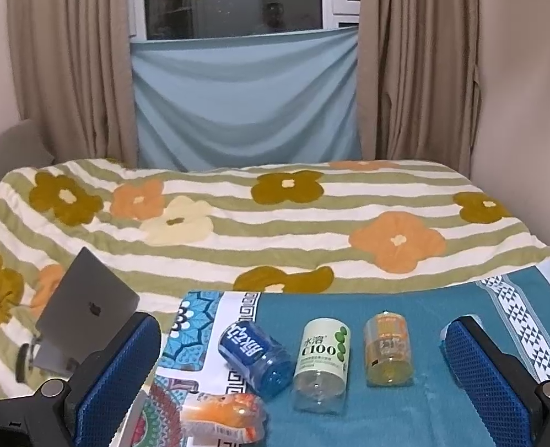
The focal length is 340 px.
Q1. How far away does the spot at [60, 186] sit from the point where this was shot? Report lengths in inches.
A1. It's 44.1 in away.

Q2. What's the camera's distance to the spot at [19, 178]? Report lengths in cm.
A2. Roughly 98.6 cm.

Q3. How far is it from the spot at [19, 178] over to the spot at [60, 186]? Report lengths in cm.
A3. About 17.8 cm, straight-line.

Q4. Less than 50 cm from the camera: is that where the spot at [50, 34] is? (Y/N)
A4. N

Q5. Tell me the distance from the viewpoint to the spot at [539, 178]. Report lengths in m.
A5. It's roughly 0.961 m from the lens.

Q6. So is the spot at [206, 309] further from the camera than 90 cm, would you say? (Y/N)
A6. N

